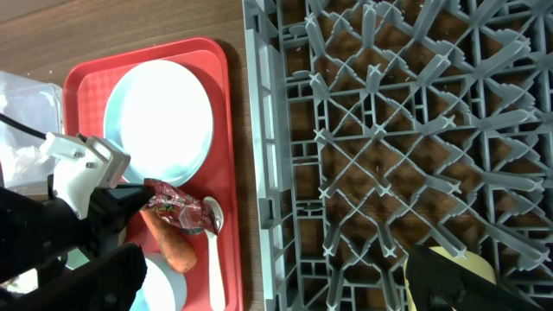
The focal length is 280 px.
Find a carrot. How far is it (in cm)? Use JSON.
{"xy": [177, 250], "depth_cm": 36.8}
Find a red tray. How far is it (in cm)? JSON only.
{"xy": [92, 78], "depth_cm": 45.3}
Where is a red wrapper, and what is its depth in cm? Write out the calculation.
Position in the image: (181, 210)
Endpoints: (171, 224), (186, 193)
Apparent span = √((186 - 171)² + (224 - 193)²) = 34 px
Actual span ≈ 4.2 cm
Distance = focal length × actual span / apparent span = 280 × 4.2 / 34 = 34.6 cm
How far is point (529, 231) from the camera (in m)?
0.273
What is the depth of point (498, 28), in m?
0.279
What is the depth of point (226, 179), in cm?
38.0
